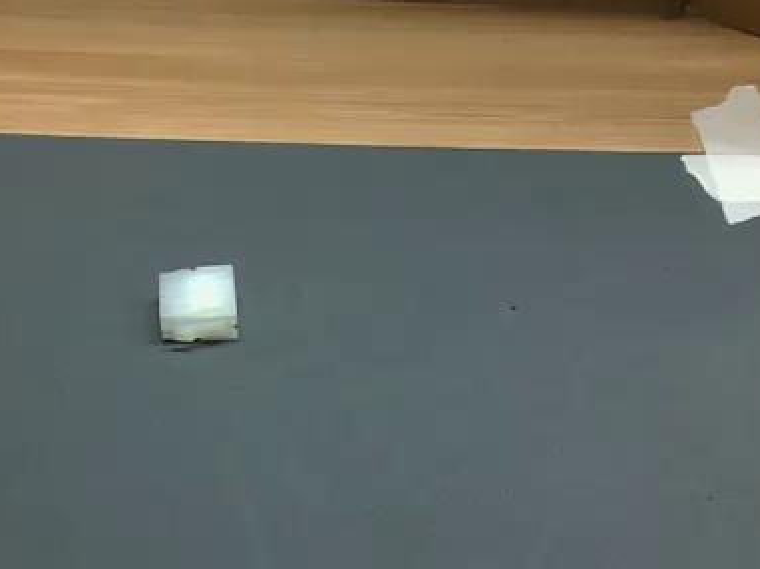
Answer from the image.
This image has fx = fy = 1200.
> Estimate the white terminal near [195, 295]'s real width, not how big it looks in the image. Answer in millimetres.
approx. 24 mm
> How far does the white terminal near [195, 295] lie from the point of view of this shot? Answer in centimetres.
approx. 38.7 cm
